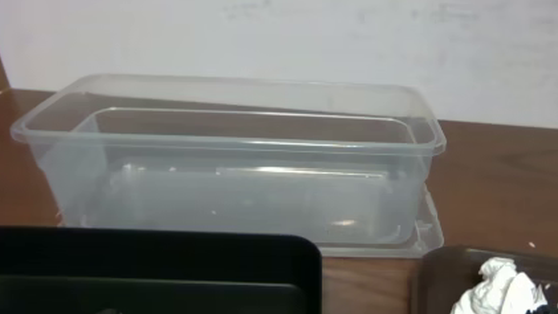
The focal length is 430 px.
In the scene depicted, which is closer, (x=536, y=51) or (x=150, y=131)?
(x=150, y=131)

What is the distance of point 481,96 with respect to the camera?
564 millimetres

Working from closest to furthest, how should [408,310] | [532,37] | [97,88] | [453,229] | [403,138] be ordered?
[408,310] < [453,229] < [403,138] < [97,88] < [532,37]

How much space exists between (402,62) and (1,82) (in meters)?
0.587

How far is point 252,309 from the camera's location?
0.303 meters

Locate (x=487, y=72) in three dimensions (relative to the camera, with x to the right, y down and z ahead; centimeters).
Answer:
(27.5, -11.2, 54.7)

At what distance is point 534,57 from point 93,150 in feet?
1.699

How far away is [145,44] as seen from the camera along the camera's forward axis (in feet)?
2.077

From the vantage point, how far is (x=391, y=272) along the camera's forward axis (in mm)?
330

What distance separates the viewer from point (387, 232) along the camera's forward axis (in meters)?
0.352

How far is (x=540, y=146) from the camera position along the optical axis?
516 mm

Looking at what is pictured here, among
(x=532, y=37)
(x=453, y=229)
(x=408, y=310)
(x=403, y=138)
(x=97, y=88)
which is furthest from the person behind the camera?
(x=532, y=37)

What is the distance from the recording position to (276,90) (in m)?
0.415

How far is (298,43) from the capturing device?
0.587 metres

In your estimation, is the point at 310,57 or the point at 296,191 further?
the point at 310,57

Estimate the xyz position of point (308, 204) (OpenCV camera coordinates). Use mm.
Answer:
(24, 38, 342)

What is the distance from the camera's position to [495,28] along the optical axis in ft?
1.710

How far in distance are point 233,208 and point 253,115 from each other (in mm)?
110

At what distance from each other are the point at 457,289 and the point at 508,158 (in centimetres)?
25.0

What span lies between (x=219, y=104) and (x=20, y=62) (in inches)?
16.88

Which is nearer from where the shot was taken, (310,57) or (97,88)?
(97,88)

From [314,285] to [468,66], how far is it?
1.304ft

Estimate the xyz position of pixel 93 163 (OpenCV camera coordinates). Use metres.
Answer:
(-0.139, 0.006, 0.341)
